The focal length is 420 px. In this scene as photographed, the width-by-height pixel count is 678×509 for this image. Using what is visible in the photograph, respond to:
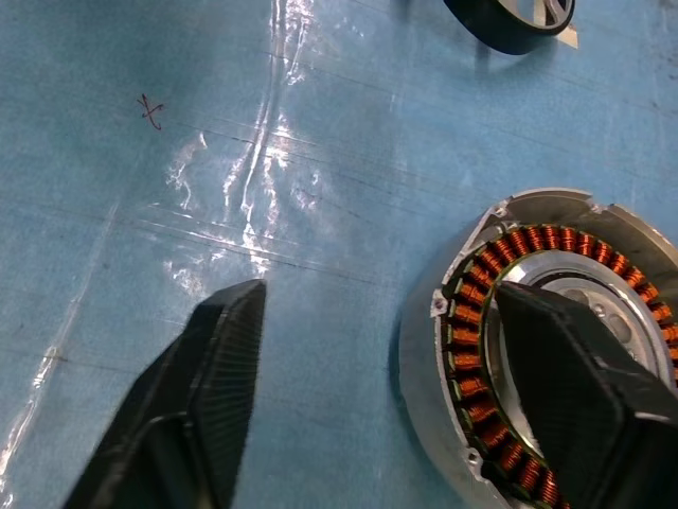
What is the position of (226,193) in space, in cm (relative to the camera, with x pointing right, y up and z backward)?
(-3.6, 2.1, -13.8)

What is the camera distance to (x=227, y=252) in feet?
0.432

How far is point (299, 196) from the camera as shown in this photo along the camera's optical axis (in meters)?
0.144

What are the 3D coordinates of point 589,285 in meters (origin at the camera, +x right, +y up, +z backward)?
(0.074, -0.009, -0.121)

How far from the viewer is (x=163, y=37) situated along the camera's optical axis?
148 millimetres

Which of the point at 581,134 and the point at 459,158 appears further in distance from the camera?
the point at 581,134

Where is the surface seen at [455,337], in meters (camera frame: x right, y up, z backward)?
(0.031, -0.021, -0.109)

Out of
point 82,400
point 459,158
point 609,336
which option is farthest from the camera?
point 459,158

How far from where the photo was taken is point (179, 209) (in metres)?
0.132

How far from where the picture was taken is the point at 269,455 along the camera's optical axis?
116mm

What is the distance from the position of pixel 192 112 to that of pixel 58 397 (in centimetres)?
9.5

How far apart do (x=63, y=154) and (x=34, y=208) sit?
19 mm

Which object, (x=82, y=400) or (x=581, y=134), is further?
(x=581, y=134)

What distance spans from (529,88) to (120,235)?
0.595ft

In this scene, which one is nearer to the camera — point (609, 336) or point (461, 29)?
point (609, 336)

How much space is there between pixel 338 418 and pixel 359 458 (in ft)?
0.042

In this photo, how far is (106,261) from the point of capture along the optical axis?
0.397 feet

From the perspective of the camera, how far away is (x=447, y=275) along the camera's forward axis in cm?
10.9

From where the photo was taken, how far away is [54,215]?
0.397 feet

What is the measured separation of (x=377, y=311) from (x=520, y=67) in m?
0.140

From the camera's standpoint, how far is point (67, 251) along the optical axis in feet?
0.391

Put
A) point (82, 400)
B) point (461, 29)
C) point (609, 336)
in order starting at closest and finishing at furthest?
1. point (609, 336)
2. point (82, 400)
3. point (461, 29)

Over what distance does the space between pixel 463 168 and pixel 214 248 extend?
0.329 ft
